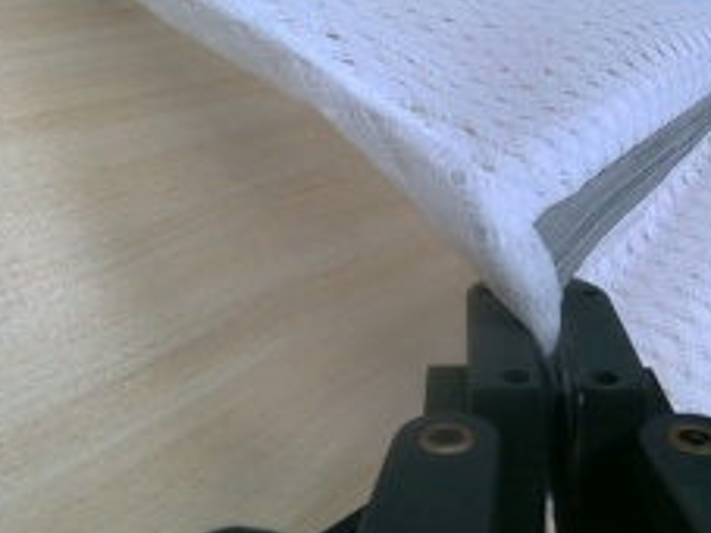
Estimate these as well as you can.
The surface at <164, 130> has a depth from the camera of 14.3 centimeters.
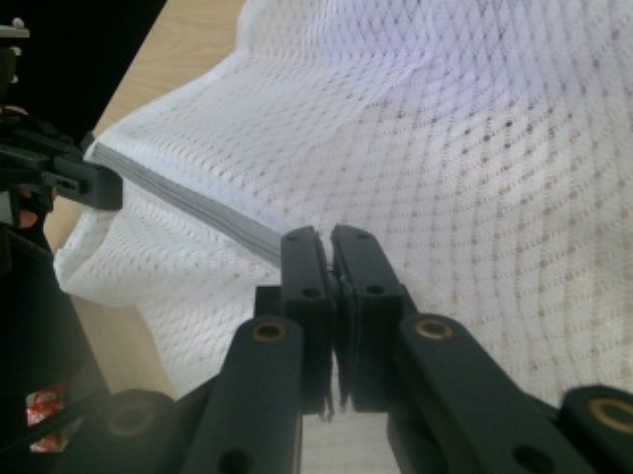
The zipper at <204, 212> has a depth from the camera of 16.7 centimeters.
